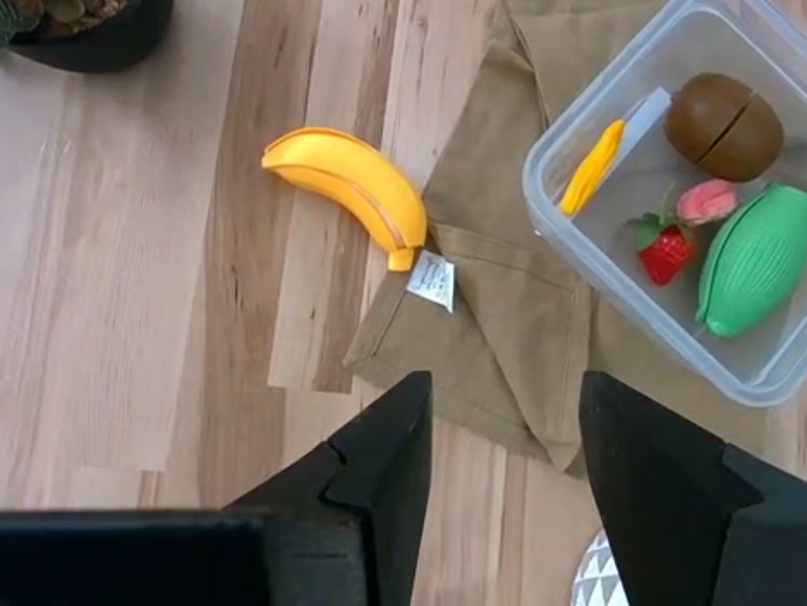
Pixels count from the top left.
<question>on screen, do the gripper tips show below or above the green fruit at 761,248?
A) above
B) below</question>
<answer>B)</answer>
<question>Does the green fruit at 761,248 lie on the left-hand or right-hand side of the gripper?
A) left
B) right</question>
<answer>B)</answer>
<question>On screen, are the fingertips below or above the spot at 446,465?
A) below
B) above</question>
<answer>B)</answer>
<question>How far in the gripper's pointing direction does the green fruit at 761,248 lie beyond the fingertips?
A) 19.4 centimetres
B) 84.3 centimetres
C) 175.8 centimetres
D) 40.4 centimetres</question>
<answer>A)</answer>
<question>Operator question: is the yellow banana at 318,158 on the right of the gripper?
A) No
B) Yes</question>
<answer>A)</answer>
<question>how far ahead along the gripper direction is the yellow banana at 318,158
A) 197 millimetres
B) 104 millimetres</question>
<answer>A)</answer>
